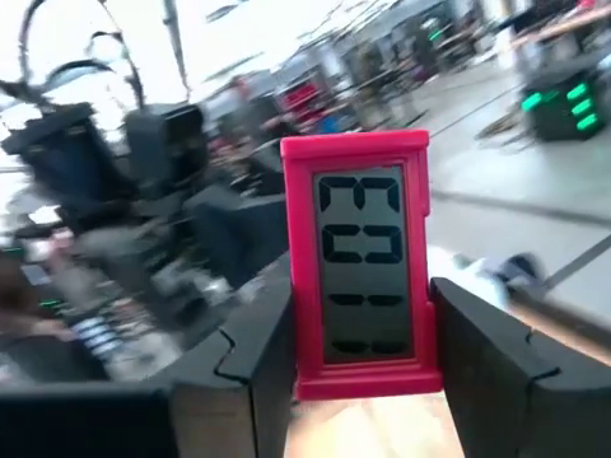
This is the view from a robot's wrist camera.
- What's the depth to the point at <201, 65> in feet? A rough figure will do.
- ~15 ft
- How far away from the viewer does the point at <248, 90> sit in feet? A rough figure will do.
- ~15 ft
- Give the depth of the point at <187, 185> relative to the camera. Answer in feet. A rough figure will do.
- ~1 ft
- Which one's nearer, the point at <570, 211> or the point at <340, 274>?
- the point at <340, 274>
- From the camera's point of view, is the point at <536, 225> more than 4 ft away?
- yes
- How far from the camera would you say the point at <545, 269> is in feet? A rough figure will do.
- ~6 ft
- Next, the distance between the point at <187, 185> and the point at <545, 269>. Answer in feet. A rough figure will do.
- ~7 ft
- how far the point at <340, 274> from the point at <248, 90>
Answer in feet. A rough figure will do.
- ~16 ft
